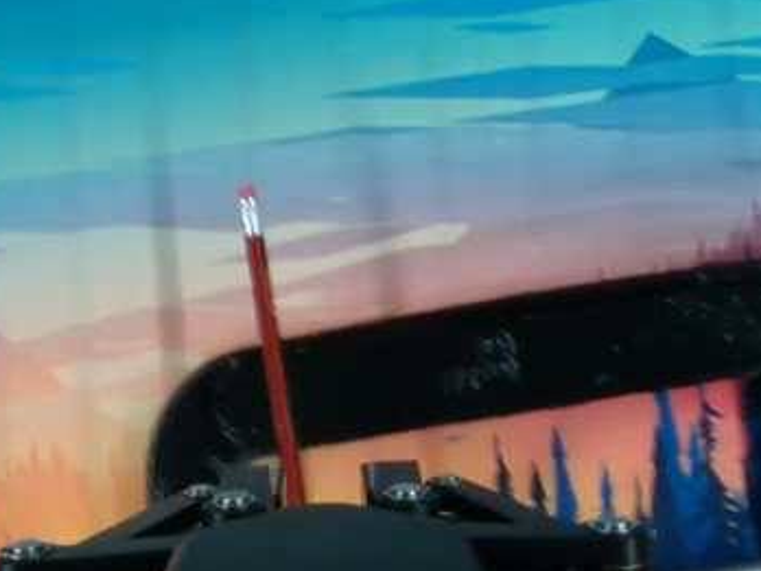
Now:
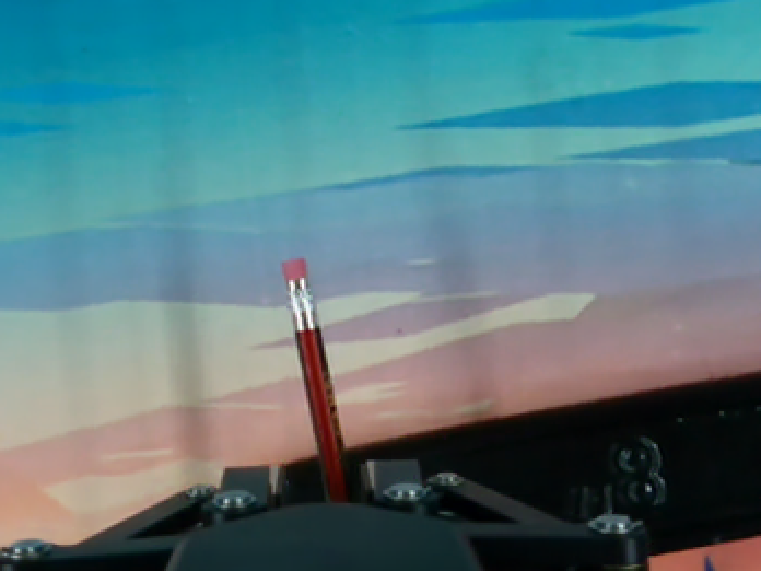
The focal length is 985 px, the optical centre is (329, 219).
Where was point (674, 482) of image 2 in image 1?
[524, 363]
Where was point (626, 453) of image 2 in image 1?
[489, 342]
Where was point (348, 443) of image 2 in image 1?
[284, 336]
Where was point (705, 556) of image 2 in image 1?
[549, 422]
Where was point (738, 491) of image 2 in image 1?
[571, 369]
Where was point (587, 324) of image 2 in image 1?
[464, 247]
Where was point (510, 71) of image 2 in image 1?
[410, 55]
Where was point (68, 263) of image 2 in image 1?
[72, 197]
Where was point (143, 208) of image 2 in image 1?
[129, 156]
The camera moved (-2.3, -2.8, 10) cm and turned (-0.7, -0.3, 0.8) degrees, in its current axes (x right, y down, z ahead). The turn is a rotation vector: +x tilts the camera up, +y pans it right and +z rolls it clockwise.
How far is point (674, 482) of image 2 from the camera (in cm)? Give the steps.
Match in image 1: (524, 363)
Lens distortion: small
With the camera's turn undone = (524, 363) rotated by (0.7, 0.3, -0.8) degrees = (531, 348)
Disparity in x = 531 - 674 = -143 px
Pixels from centre = 531 - 329 = 202 px
Depth = (focal length * move right - pixels from centre * move ahead) / disparity = (985 * (-2.3) - 202 * 10) / (-143) = (-2265.5 - 2020) / (-143) = -4285.5 / (-143) = 30.0 cm
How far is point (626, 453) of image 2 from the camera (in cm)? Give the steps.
Match in image 1: (489, 342)
Lens distortion: small
With the camera's turn undone = (489, 342) rotated by (0.7, 0.3, -0.8) degrees = (496, 328)
Disparity in x = 496 - 626 = -130 px
Pixels from centre = 496 - 329 = 167 px
Depth = (focal length * move right - pixels from centre * move ahead) / disparity = (985 * (-2.3) - 167 * 10) / (-130) = (-2265.5 - 1670) / (-130) = -3935.5 / (-130) = 30.3 cm
